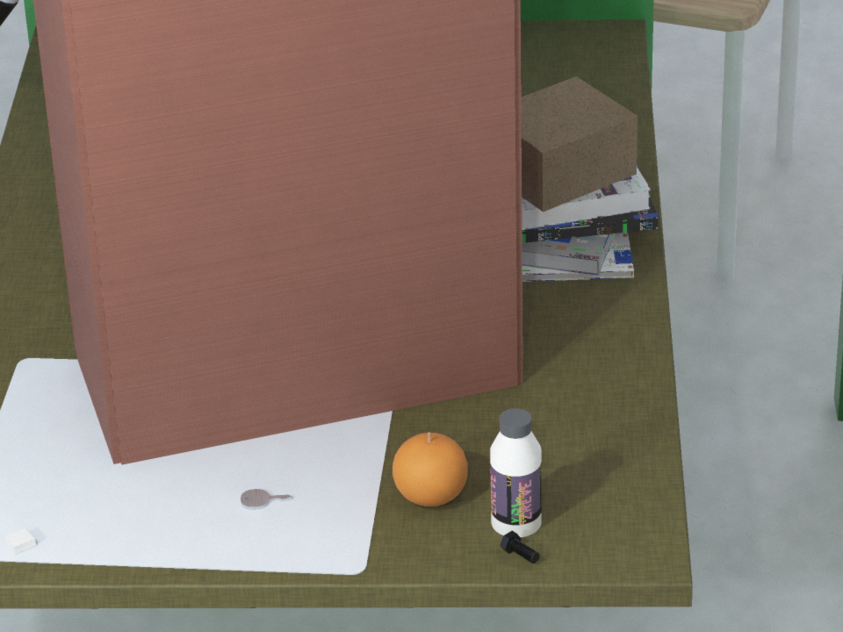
- How far off is the bolt at [518, 547] from whoever took this picture?
- ~2.6 m.
